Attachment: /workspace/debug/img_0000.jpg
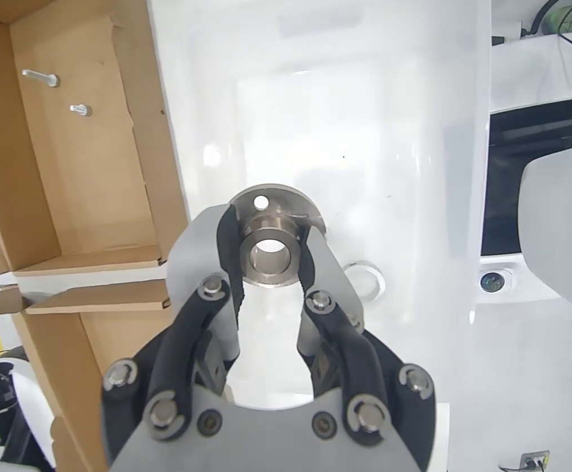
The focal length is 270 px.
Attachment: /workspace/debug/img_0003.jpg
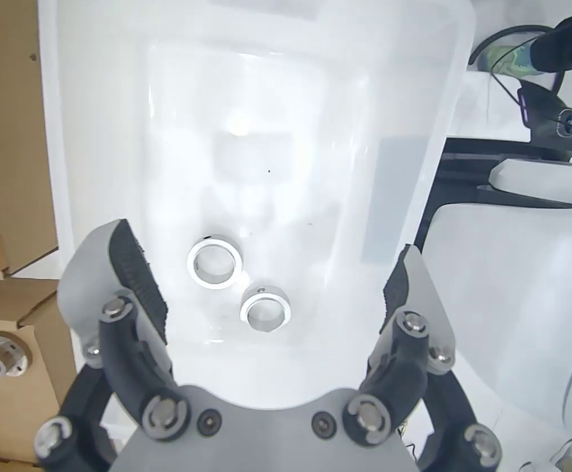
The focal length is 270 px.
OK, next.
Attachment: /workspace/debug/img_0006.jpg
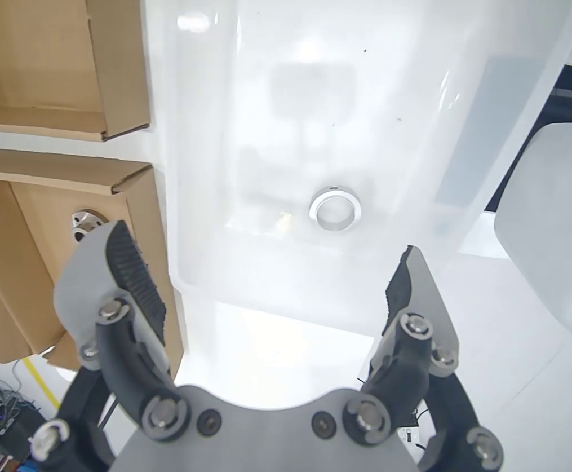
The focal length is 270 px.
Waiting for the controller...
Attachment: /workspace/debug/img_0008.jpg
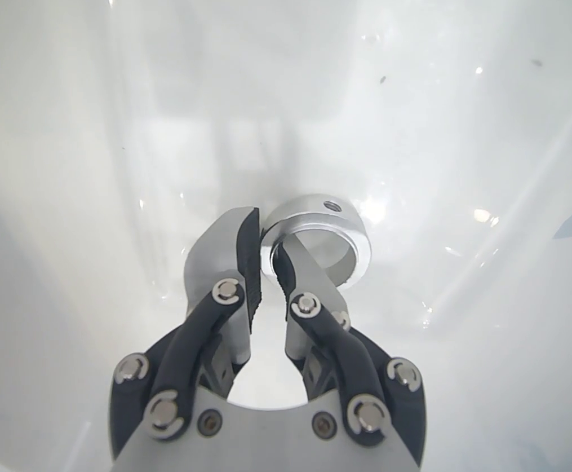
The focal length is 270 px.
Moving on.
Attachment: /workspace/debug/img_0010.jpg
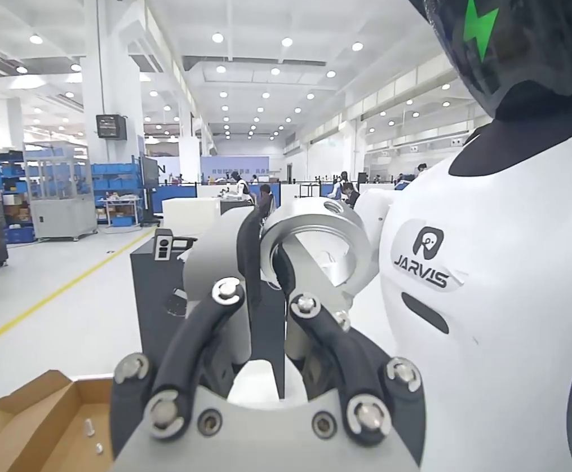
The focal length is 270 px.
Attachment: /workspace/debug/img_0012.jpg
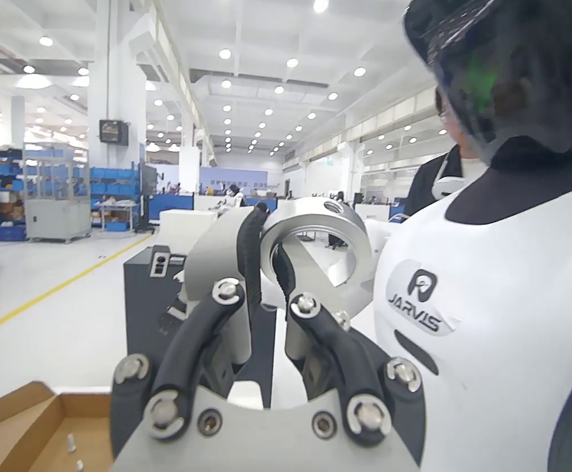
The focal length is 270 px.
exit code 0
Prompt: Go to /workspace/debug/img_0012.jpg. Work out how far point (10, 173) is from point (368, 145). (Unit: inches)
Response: Around 359.6in.

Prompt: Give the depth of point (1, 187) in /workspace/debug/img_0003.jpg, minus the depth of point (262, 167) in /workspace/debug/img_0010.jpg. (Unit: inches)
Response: -286.5in.

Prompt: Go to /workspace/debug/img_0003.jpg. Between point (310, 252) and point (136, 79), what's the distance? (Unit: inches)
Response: Around 8.0in.

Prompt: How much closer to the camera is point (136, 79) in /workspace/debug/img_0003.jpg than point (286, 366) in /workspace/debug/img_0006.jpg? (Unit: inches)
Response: 8.4in.

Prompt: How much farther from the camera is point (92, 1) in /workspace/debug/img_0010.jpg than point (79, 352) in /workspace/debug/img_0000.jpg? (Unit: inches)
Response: 140.6in.

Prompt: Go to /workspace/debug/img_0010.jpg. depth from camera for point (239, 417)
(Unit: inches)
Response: Around 2.4in.

